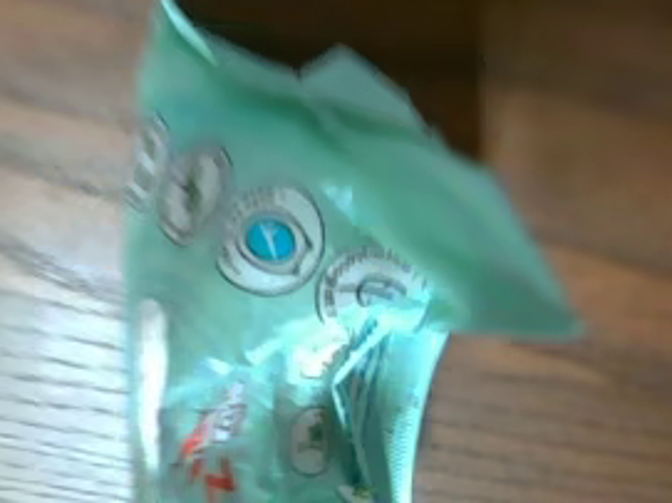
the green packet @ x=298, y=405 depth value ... 11 cm.
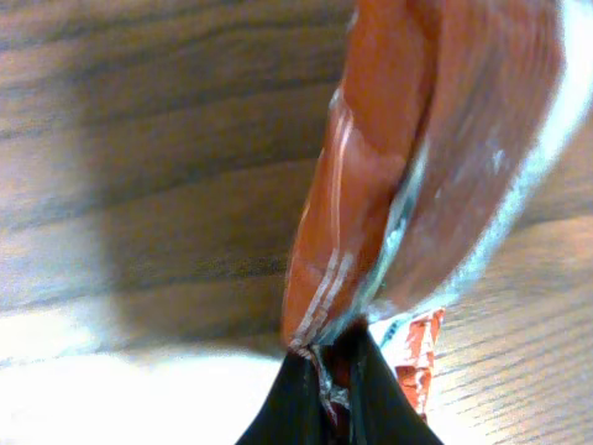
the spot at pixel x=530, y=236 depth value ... 10 cm.
